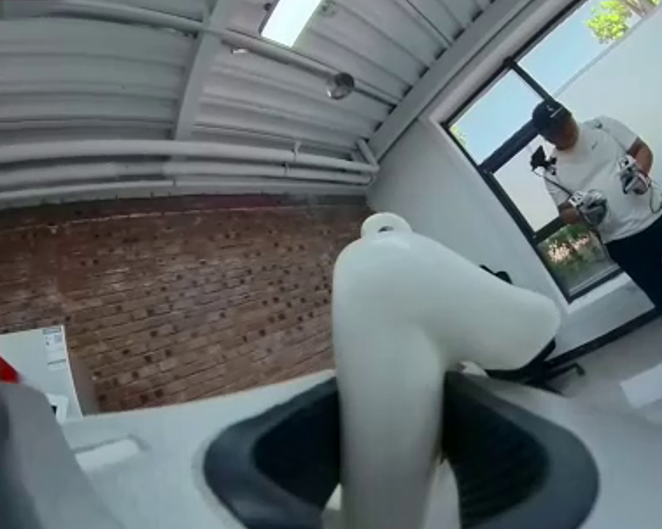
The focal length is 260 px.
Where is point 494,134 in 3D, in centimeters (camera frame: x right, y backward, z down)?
(147.0, -195.7, -123.1)

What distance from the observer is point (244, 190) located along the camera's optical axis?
2.078 m

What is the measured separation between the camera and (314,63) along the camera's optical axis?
161.4 centimetres

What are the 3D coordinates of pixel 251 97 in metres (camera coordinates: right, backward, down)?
(-0.620, -1.720, -1.159)

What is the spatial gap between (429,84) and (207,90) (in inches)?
72.34

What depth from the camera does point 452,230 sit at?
2.261 m

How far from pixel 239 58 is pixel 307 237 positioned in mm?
1376

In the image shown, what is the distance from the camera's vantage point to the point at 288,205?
2275 mm

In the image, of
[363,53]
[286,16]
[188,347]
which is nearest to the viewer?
[286,16]

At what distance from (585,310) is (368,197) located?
2449mm

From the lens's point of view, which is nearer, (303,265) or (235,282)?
(235,282)

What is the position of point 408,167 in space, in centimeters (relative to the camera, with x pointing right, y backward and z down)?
(75.8, -247.7, -99.0)

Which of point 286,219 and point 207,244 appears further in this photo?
point 286,219

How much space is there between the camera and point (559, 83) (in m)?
1.403

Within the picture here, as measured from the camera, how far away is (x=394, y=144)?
8.361ft

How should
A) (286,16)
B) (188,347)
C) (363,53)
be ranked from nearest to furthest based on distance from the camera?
(286,16) < (188,347) < (363,53)

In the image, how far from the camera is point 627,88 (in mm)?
972

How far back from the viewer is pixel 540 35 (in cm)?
136.9

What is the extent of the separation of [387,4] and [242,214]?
6.010 feet

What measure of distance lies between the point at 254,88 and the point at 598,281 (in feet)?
10.197

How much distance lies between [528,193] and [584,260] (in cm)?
79.0

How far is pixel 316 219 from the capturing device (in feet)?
7.770

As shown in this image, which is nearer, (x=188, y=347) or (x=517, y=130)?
(x=188, y=347)
